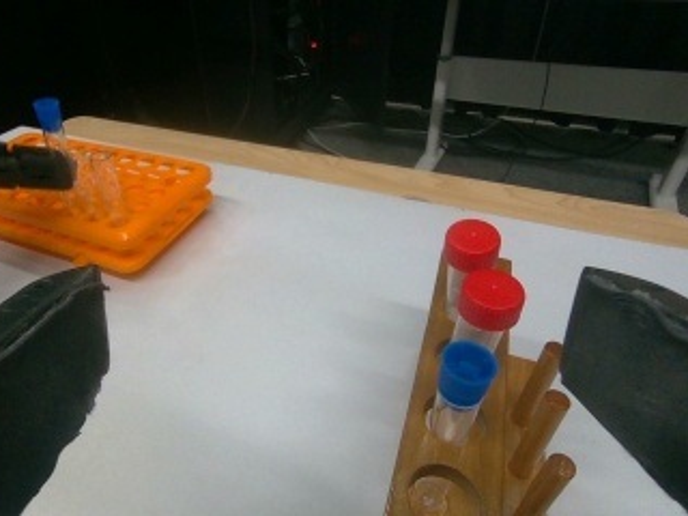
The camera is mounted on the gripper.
<question>To hold on to the blue cap at [467, 360] with a single half-width crop, which side should I cut away, left or right?</question>
<answer>left</answer>
<question>Say someone nudges the orange rack at [110, 222] straight away from the middle of the picture. Would it slide left or right?</question>
<answer>left</answer>
